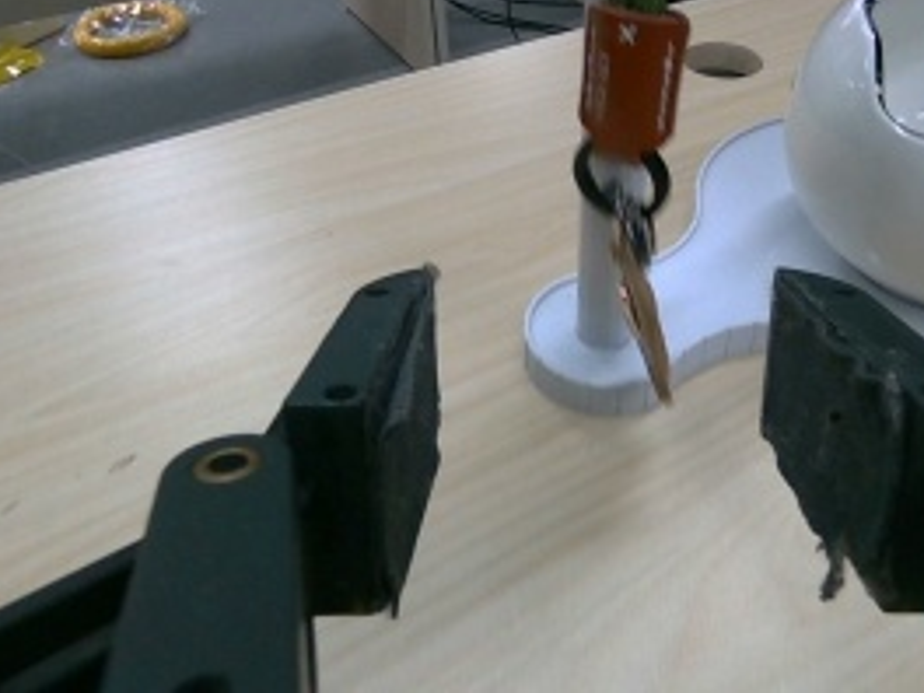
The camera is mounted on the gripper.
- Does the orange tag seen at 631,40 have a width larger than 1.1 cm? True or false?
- true
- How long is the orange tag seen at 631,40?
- approx. 3.6 cm
